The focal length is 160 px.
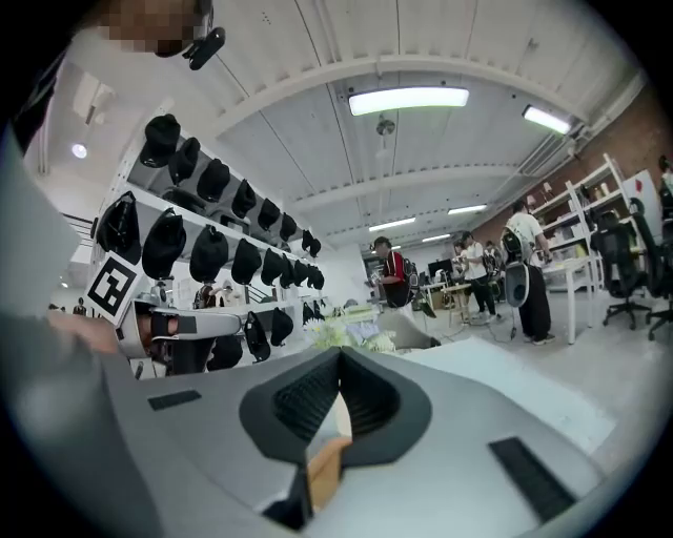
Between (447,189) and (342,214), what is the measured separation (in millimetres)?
2558

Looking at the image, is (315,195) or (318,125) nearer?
(318,125)

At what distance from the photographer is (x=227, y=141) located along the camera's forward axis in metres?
1.300

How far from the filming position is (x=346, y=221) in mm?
4124

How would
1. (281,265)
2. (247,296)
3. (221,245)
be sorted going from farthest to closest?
(247,296) > (281,265) > (221,245)

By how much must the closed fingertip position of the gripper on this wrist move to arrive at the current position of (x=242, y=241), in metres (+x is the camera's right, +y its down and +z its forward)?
(-0.526, -0.212, 0.674)

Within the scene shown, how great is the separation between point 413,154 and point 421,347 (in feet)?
8.662

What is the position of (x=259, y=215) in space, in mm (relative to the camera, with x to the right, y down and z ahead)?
(-568, -384, 1016)

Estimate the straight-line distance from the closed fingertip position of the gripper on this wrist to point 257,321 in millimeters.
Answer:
829

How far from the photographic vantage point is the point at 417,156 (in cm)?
205.1

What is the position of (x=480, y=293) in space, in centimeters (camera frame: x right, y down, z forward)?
(253.8, 42.6, 230.8)

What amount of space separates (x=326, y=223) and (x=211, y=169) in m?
3.570

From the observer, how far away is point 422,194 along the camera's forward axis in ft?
10.474

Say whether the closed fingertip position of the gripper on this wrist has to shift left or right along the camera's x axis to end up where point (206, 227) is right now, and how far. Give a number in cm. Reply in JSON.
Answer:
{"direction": "left", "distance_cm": 59.9}

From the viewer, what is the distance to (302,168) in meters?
2.083

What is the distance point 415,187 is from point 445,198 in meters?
1.148

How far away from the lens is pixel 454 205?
12.326 feet

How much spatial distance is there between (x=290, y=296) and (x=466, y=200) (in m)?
4.917

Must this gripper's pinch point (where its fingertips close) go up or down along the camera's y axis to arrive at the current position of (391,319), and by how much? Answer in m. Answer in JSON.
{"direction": "down", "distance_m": 0.325}

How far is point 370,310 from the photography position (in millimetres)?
1787

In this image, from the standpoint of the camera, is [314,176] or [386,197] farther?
[386,197]

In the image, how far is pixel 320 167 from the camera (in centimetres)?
213.6

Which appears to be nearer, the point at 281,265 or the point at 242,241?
the point at 242,241

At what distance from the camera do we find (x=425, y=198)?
131.17 inches

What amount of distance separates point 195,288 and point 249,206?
3.527 metres

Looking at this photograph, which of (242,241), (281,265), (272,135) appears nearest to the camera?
(242,241)

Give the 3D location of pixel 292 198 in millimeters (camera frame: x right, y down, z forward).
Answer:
(-881, -1356, 2761)
